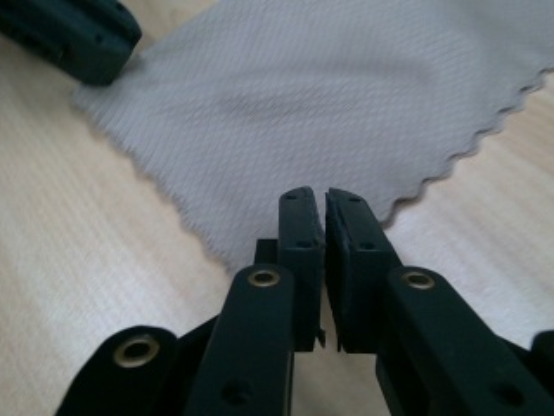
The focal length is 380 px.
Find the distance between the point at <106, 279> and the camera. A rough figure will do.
120 mm
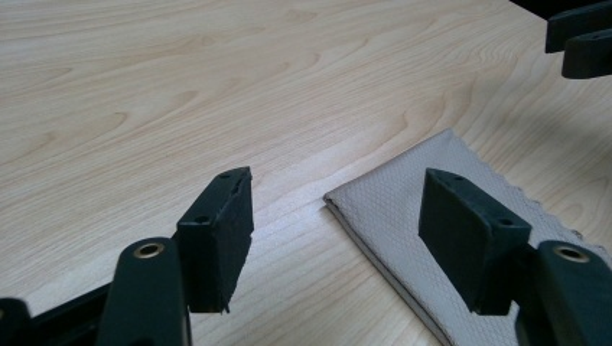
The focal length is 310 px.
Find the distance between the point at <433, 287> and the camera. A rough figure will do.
169 mm
